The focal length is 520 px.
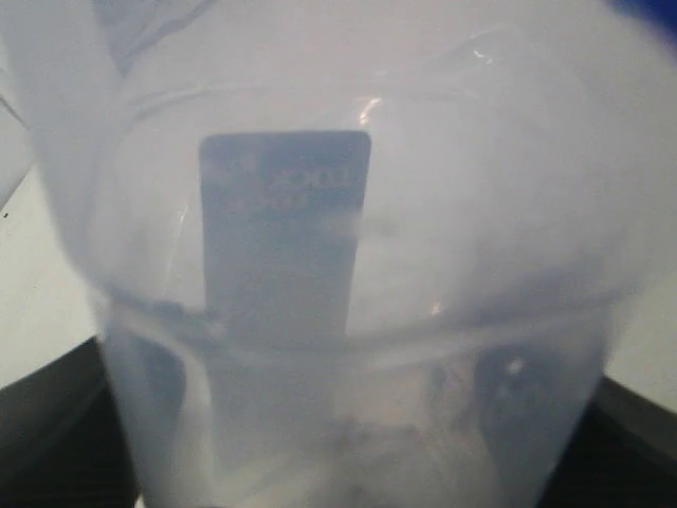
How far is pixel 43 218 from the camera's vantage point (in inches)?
18.48

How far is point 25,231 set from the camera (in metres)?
0.466
